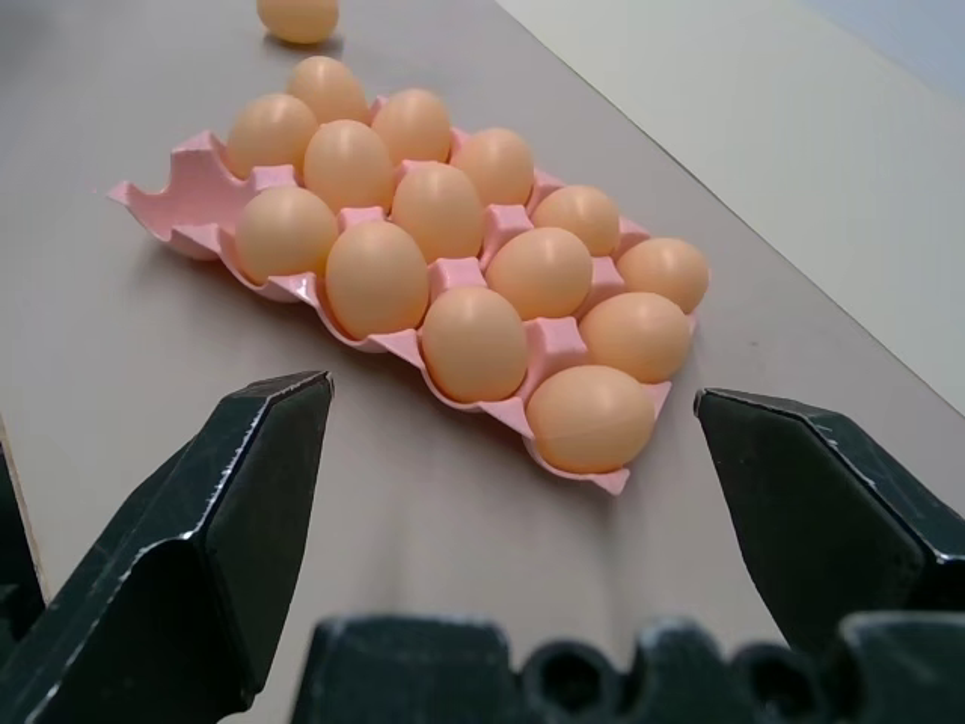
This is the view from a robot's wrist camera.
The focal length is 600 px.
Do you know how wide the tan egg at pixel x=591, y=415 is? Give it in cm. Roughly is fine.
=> 5 cm
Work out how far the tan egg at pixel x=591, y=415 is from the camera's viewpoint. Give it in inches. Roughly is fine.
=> 8 in
